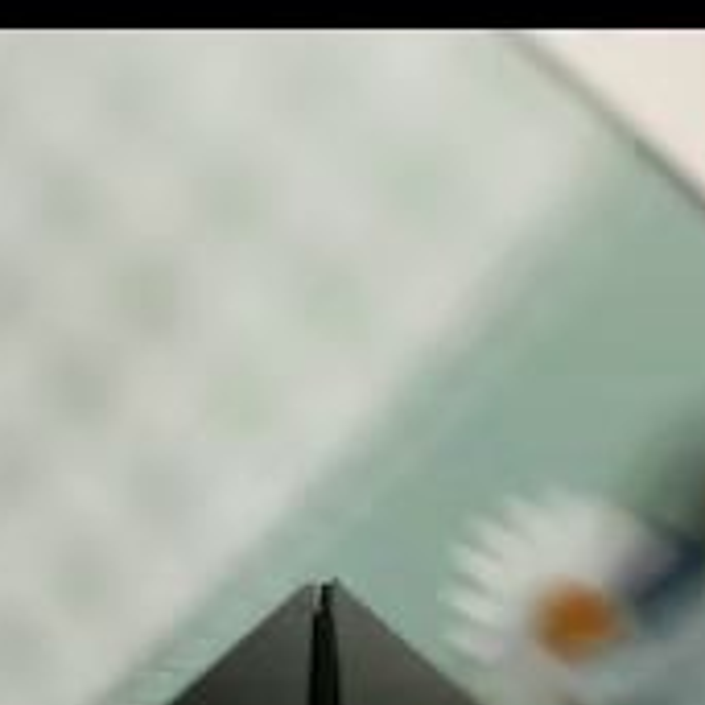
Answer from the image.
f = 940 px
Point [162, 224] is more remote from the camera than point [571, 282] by 7.5 centimetres.
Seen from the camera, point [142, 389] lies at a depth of 56.2 centimetres.
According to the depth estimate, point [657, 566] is 46.3 centimetres from the camera.
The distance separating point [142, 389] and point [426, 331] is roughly 17.6 centimetres.
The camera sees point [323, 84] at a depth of 54.7 centimetres.
